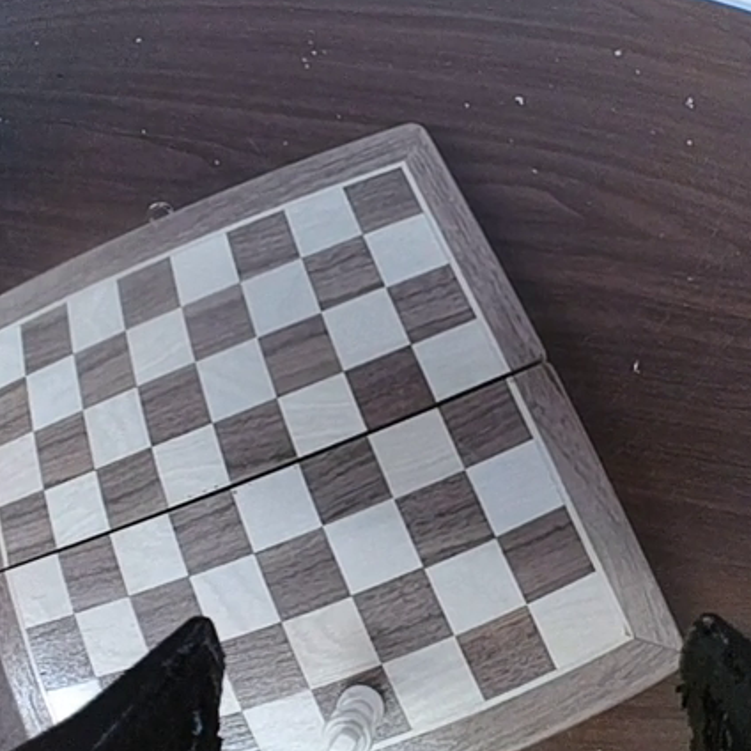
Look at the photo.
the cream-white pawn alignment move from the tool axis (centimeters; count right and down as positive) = -3.5, 12.6
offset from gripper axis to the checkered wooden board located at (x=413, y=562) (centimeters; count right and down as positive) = -1.4, 8.3
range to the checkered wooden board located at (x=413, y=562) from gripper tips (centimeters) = 13.5
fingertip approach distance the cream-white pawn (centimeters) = 6.2
